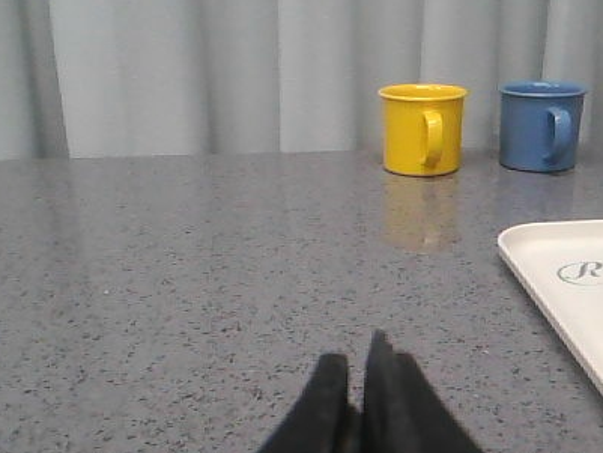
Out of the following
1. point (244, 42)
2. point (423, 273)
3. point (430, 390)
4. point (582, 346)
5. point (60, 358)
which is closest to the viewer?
point (430, 390)

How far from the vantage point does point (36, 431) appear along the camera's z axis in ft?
0.96

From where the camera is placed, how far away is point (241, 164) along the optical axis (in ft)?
2.25

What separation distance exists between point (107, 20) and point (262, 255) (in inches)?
12.87

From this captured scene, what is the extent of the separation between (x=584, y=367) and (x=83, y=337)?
0.23 metres

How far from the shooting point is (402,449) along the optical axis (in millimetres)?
85

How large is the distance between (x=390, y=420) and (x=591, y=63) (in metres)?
0.69

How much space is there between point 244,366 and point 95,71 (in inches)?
17.47

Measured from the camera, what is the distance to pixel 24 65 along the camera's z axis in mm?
697

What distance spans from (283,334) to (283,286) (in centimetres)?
6.0

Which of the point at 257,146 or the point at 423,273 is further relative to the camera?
the point at 257,146

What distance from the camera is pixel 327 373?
0.11 meters

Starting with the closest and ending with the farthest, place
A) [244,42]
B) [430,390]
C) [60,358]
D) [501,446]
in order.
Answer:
[430,390] < [501,446] < [60,358] < [244,42]

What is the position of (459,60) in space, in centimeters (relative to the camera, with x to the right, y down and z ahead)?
(15.0, -15.7, 69.2)

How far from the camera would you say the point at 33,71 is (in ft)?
2.32

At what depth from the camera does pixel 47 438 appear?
0.941ft

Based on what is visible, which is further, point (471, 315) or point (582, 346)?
point (471, 315)

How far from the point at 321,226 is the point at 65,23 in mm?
328

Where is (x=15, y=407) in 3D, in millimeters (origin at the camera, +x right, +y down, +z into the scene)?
(-114, 73, 309)

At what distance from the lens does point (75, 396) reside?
314 mm

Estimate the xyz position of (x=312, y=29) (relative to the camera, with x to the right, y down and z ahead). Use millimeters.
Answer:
(10, -180, 680)

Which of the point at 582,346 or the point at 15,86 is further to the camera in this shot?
the point at 15,86

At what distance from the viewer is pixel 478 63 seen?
2.276 ft
